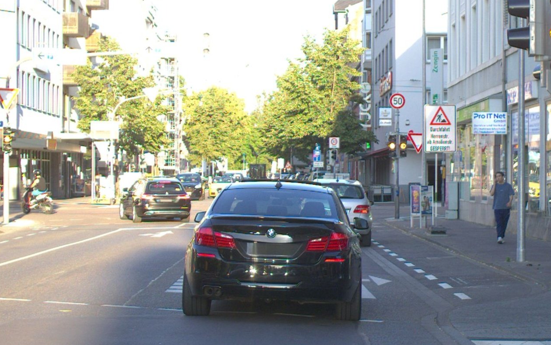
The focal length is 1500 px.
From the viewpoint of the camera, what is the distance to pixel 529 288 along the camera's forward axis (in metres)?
20.6

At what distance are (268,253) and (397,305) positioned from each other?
159 inches

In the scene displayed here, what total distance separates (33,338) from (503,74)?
33.4 metres

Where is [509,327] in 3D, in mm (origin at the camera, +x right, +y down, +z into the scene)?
(2395, 1570, 15315)

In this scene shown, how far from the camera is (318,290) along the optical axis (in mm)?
14602

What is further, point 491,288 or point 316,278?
point 491,288

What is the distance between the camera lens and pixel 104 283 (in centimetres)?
2035

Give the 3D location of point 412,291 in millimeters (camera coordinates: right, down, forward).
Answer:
(1919, 1655, 21009)

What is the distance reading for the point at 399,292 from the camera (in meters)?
20.7

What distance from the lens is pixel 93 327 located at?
46.8 ft

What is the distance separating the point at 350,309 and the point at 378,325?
39 centimetres

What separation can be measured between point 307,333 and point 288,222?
1154 millimetres

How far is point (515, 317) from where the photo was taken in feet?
53.1

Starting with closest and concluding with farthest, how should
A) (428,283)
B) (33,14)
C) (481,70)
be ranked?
(428,283), (481,70), (33,14)

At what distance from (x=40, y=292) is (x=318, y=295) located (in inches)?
197

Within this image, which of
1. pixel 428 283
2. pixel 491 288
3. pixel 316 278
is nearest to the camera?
pixel 316 278

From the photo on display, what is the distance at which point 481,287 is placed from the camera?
69.2 ft

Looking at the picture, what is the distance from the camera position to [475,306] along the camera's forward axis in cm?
1747

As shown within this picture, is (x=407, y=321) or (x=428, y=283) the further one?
(x=428, y=283)

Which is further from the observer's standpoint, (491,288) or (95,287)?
(491,288)

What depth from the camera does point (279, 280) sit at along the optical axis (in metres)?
14.7

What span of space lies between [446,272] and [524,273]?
1.56 m

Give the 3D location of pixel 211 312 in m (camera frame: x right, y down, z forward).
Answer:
(-0.66, 1.43, 15.51)
